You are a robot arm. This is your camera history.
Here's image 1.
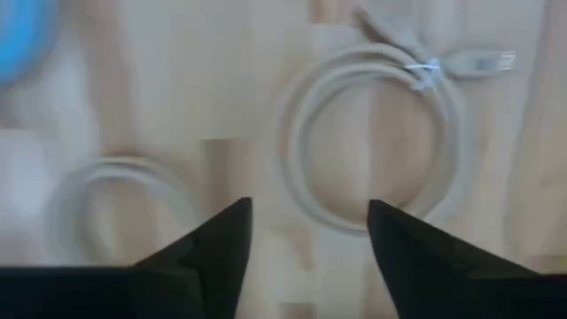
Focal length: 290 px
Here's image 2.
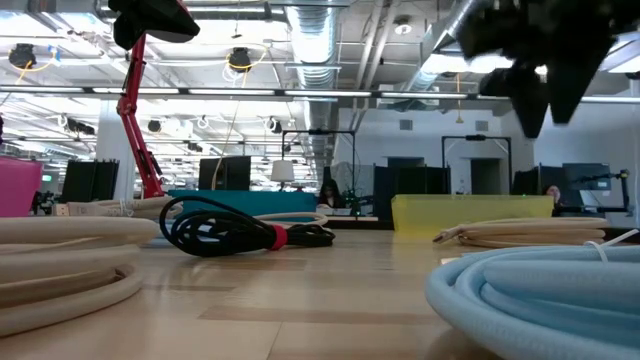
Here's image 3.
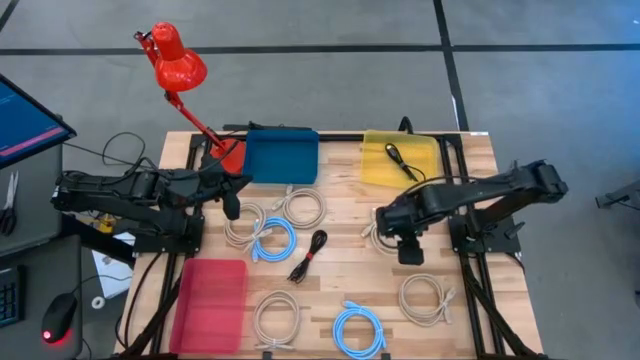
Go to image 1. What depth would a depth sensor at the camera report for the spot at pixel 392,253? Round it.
8 cm
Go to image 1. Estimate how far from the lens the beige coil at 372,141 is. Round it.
22 cm
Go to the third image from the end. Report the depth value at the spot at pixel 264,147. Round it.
23 cm
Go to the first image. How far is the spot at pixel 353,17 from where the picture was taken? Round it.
20 cm
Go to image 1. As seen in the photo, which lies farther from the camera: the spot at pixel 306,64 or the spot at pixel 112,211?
the spot at pixel 112,211
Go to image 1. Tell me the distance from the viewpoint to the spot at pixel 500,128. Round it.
21 cm
